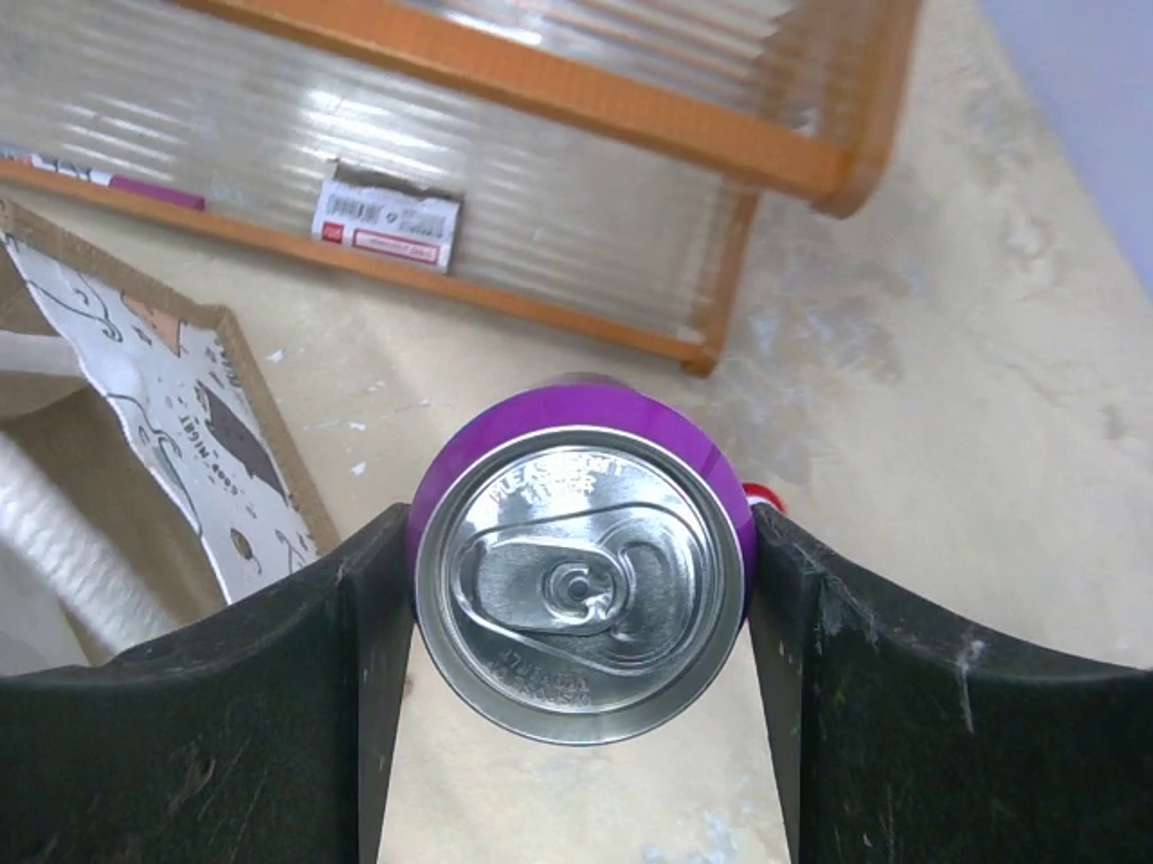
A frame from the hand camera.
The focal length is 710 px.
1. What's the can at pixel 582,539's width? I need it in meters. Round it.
0.06 meters
